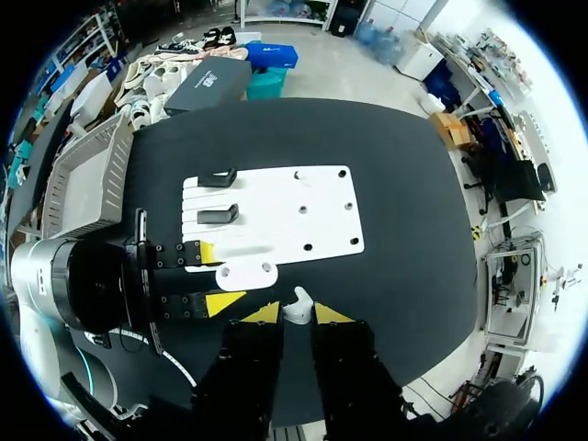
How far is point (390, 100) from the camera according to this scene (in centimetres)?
143.9

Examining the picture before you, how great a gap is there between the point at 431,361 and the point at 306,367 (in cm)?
33.1

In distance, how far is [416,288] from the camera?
33.2 centimetres

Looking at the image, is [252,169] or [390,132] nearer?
[252,169]

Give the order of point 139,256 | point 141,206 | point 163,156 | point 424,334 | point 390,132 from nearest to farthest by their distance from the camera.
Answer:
1. point 139,256
2. point 141,206
3. point 163,156
4. point 424,334
5. point 390,132

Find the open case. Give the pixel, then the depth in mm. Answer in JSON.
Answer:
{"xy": [246, 270], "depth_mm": 146}

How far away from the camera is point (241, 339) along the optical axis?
0.085 meters

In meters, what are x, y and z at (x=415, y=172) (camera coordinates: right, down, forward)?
(0.274, -0.136, 0.377)

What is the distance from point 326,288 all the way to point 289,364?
151 millimetres

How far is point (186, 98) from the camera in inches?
17.81

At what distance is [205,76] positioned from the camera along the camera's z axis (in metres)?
0.473

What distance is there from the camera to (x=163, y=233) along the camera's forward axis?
27.6cm

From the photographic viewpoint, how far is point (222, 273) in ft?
0.466

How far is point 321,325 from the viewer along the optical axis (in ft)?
0.317

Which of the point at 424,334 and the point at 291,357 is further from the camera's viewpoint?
the point at 424,334

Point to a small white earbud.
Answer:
[299,304]

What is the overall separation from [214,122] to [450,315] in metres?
0.702

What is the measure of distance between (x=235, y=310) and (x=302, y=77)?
181.1 cm

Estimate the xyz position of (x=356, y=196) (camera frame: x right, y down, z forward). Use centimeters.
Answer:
(10.7, -6.3, 33.9)
